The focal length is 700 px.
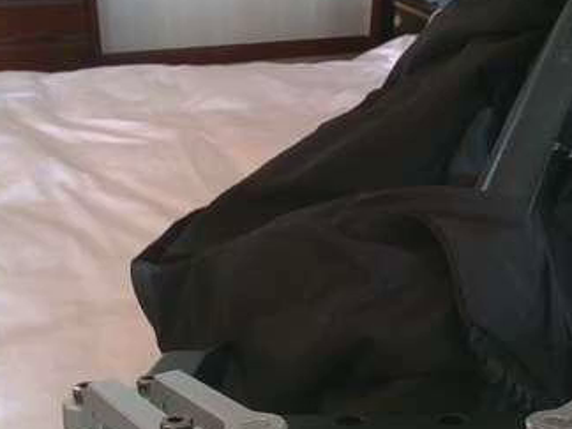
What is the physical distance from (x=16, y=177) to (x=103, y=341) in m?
0.469

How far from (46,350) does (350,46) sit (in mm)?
3493

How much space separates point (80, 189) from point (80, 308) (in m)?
0.326

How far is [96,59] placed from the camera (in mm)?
3048

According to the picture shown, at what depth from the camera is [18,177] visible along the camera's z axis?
1.154 m

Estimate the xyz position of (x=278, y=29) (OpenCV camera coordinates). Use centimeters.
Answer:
(-3.8, -102.6, 384.1)

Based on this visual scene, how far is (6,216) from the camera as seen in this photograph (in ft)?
3.426

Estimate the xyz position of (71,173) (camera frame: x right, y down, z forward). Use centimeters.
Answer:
(-34.9, -6.8, 117.7)

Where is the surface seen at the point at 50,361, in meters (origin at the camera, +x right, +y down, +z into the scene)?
(-0.248, 0.155, 0.767)

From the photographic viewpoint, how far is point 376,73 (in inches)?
70.30

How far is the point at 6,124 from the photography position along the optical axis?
4.384 feet

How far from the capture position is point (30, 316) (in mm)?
835

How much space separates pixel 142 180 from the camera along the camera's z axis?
3.808ft

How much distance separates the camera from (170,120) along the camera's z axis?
139.3cm

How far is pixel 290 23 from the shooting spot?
151.79 inches
